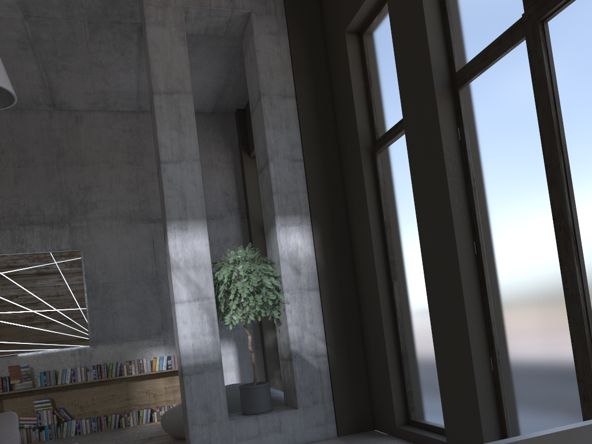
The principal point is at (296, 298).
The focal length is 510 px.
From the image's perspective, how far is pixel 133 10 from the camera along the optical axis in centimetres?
592

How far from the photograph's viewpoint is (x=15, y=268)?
25.3ft

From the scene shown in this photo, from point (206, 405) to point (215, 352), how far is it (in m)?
0.53

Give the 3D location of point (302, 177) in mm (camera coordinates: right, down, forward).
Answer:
(67, -1334, 5605)

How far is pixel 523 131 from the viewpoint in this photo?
343 cm

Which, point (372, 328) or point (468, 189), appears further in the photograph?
point (372, 328)

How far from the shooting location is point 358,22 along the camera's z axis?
17.2 ft

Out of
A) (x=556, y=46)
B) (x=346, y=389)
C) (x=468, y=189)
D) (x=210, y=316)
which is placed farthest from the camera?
(x=346, y=389)

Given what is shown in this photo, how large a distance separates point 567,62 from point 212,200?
648cm

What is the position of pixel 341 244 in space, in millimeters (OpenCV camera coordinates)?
(514, -606, 5675)

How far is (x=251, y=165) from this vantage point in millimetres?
8841

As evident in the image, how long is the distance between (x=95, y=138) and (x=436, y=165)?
627 cm

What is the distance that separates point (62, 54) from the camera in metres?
6.62

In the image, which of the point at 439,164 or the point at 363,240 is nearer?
the point at 439,164

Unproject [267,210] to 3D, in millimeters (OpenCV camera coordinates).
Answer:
(-323, -997, 5729)

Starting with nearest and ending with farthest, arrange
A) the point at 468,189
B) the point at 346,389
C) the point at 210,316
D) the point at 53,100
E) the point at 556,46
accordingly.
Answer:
the point at 556,46
the point at 468,189
the point at 210,316
the point at 346,389
the point at 53,100

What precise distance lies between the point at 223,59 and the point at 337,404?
200 inches

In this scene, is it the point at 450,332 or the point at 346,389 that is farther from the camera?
the point at 346,389

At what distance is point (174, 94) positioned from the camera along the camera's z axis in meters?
5.26

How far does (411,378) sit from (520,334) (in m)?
1.67

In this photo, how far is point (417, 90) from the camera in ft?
13.8

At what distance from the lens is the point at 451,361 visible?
4125 mm

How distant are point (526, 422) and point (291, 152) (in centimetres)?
360
